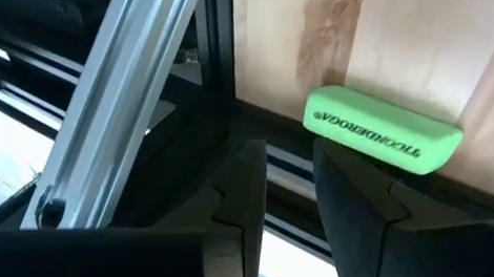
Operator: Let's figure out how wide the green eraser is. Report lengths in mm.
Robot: 22
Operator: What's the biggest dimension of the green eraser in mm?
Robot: 58
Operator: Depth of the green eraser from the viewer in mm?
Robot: 129
